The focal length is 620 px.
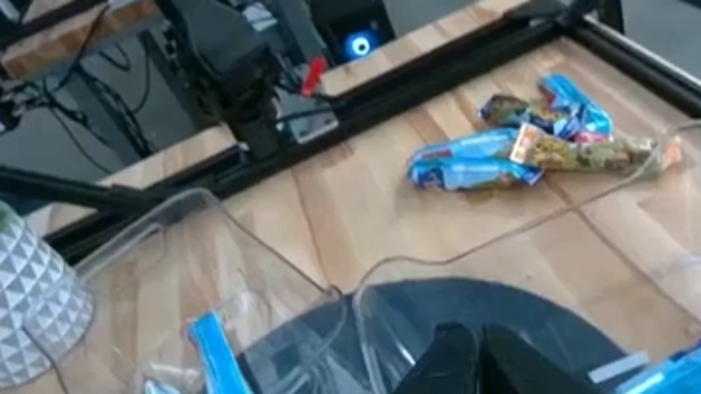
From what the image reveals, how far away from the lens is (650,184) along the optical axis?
48.1 cm

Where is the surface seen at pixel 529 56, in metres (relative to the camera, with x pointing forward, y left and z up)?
(0.702, -0.204, 0.159)

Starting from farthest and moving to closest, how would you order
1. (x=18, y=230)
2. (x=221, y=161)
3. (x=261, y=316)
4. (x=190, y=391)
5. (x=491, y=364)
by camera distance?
(x=221, y=161) > (x=18, y=230) > (x=261, y=316) > (x=190, y=391) > (x=491, y=364)

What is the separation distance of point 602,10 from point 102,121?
1396 millimetres

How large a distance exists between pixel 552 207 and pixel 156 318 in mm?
376

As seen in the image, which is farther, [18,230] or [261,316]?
[18,230]

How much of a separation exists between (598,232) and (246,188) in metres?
0.398

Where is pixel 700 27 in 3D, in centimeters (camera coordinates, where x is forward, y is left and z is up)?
(210.9, -122.9, 60.0)

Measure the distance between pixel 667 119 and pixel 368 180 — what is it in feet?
0.943

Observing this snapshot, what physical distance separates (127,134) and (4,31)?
1.171 feet

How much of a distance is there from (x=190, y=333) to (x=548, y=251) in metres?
0.296

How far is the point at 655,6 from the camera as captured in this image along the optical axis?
2.334 m

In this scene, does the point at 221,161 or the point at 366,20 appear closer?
the point at 221,161

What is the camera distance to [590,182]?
1.673ft

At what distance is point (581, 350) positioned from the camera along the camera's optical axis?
15.36 inches

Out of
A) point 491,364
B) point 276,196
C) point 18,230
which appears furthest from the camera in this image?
point 276,196

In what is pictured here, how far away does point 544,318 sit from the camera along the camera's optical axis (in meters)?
0.422

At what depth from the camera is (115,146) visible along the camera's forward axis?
178.9 cm

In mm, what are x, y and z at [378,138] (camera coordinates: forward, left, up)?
(691, -32, 63)

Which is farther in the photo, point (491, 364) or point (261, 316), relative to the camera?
point (261, 316)

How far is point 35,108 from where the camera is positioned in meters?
1.753

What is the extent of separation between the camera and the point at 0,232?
1.863ft

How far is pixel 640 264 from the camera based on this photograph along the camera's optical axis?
1.402 ft
